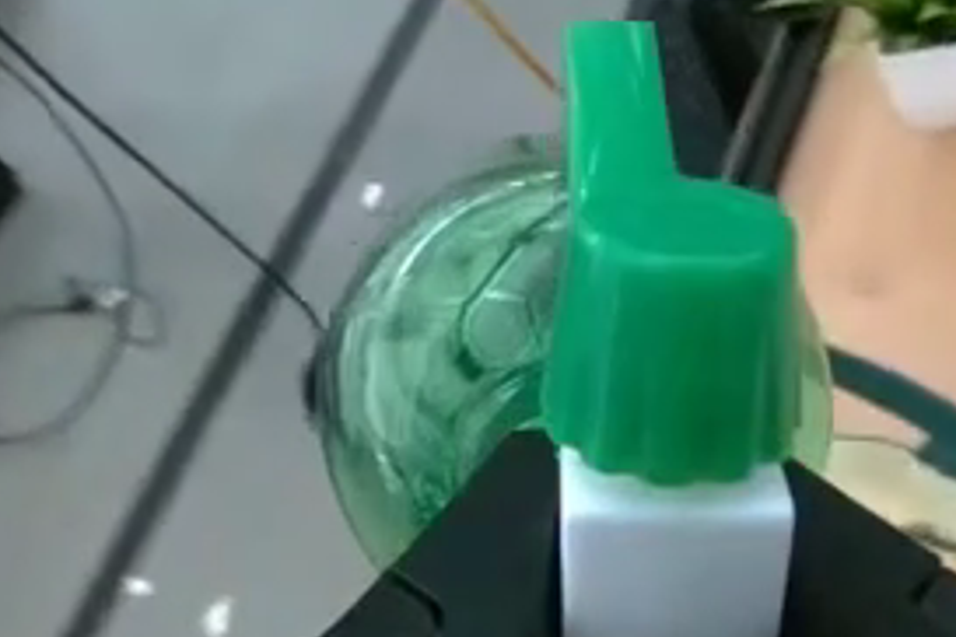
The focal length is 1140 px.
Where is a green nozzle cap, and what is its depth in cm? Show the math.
Position in the image: (674, 369)
Edges: (670, 180), (670, 484)
Apparent size = 484 − 180 = 304 px
Physical size ≈ 2.1 cm
Depth = focal length × physical size / apparent size = 1140 × 2.1 / 304 = 7.9 cm
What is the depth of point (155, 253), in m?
2.075
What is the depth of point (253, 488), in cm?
169.5
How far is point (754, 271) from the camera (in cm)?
7.3
